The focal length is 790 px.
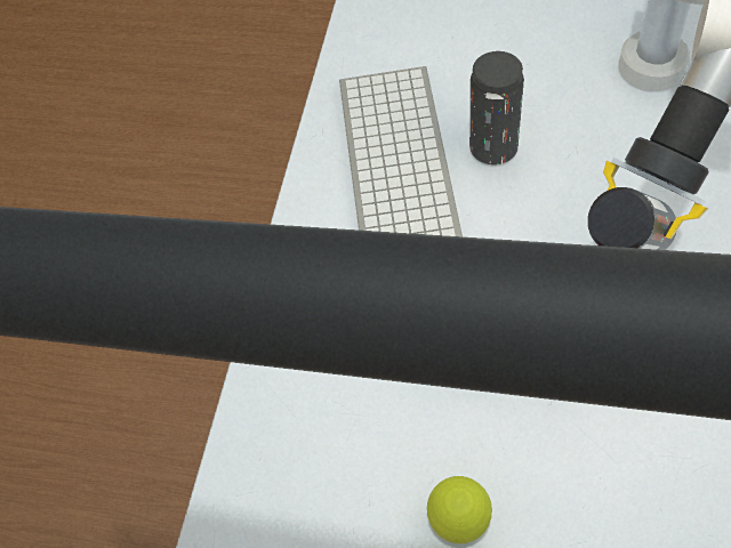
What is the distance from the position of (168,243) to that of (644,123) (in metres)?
0.97

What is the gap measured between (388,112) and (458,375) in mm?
941

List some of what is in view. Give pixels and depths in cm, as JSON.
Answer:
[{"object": "can", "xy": [629, 219], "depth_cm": 77.0}, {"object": "jar", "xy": [496, 107], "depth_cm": 96.6}, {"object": "ball", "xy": [459, 509], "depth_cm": 77.4}, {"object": "keyboard", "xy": [398, 154], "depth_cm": 107.3}]

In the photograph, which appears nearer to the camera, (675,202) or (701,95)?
(701,95)

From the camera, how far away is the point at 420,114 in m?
1.10

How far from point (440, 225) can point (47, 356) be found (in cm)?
107.1

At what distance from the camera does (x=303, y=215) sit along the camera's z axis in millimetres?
1059

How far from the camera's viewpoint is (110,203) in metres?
1.91

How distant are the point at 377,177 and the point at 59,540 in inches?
38.19

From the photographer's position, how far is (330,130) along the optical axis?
1.13 metres

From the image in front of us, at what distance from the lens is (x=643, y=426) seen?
86.2 centimetres

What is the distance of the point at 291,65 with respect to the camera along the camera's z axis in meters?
2.08

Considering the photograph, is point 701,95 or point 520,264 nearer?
point 520,264

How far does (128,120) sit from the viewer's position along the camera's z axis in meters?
2.04

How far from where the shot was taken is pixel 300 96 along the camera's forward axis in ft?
6.63

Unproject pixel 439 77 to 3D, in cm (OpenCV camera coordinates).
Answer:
(10.9, -29.0, 116.2)

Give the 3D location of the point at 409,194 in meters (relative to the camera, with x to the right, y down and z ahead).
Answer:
(0.058, -0.104, 1.037)
